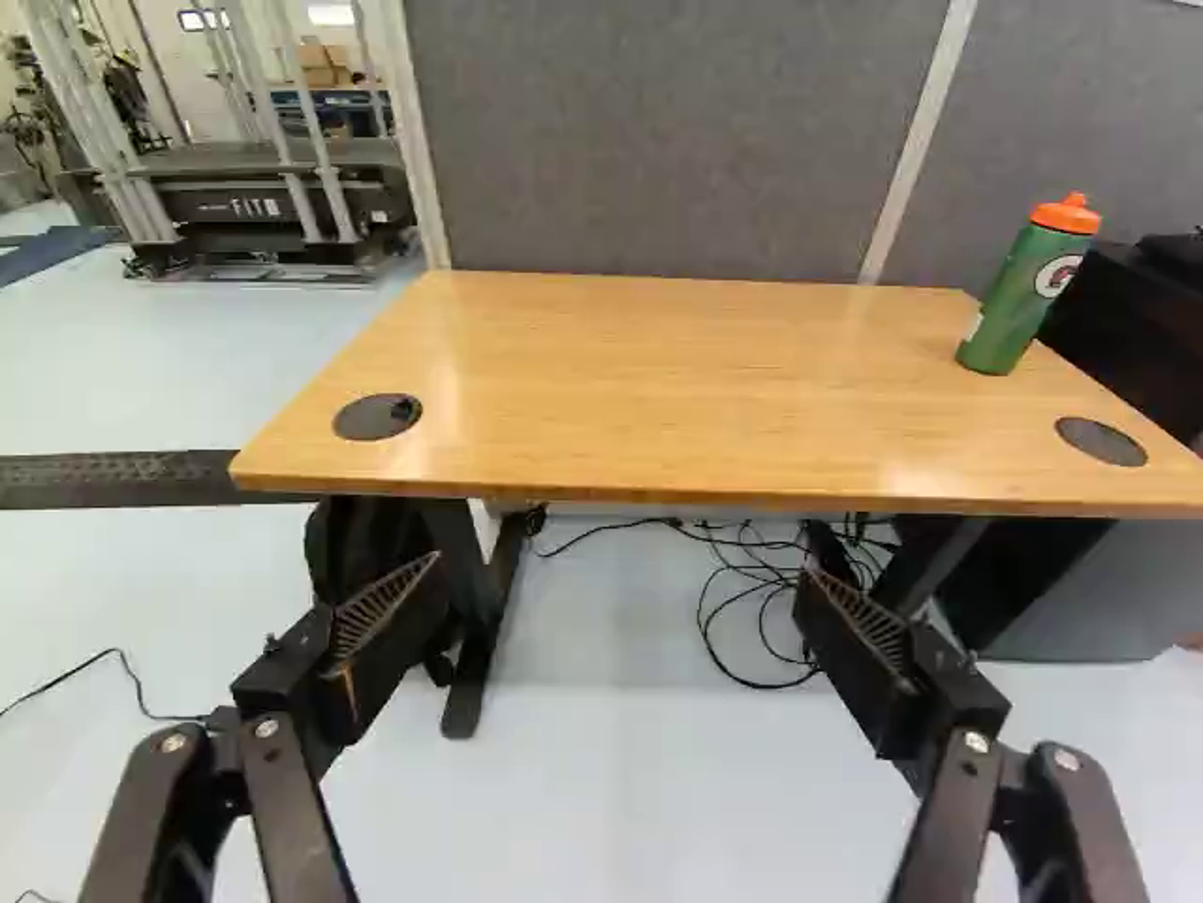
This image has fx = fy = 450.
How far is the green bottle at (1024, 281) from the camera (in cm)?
52.3
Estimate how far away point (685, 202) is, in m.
0.815
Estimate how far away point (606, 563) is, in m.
1.186
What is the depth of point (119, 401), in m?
1.702
